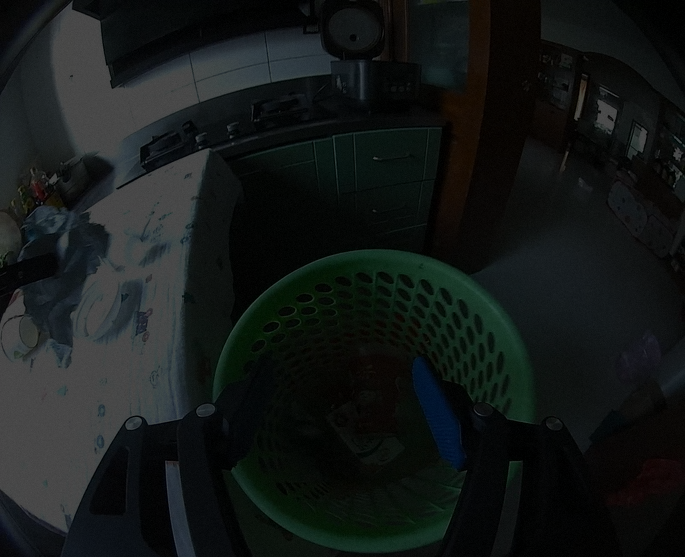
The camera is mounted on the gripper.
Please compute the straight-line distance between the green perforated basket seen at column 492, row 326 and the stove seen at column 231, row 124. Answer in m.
0.856 m.

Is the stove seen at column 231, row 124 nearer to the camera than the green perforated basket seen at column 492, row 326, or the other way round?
The green perforated basket.

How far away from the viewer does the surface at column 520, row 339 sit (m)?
0.196 m.

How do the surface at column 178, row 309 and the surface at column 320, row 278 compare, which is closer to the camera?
The surface at column 178, row 309.

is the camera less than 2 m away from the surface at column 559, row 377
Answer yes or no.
Yes.

